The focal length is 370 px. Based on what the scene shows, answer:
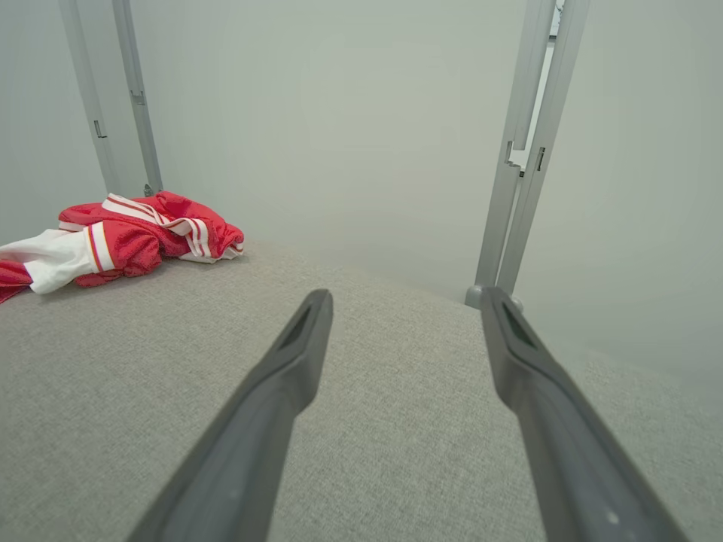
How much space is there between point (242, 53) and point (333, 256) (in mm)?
481

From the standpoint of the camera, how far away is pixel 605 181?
1.680 ft

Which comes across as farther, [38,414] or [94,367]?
[94,367]

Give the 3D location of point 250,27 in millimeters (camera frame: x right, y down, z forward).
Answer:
(-229, -505, 776)

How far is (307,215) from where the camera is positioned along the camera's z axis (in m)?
0.878

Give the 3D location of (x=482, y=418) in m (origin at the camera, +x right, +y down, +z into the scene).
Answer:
(0.083, 0.101, 0.248)

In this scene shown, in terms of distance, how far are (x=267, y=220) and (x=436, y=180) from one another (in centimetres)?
48.1

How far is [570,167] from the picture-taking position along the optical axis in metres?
0.532

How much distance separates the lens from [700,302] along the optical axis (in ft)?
1.611

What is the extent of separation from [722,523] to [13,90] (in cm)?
123.6

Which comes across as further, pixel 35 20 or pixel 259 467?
pixel 35 20

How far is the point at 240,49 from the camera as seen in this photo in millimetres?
811

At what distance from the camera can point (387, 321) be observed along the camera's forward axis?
354mm

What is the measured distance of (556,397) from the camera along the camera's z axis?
70mm

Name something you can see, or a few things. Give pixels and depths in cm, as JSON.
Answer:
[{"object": "garment", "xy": [113, 240], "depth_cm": 38.9}]

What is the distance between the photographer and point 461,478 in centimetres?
21.0

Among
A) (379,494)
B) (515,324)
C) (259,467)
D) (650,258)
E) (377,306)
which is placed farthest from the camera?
(650,258)

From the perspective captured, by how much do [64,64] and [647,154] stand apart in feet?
3.611
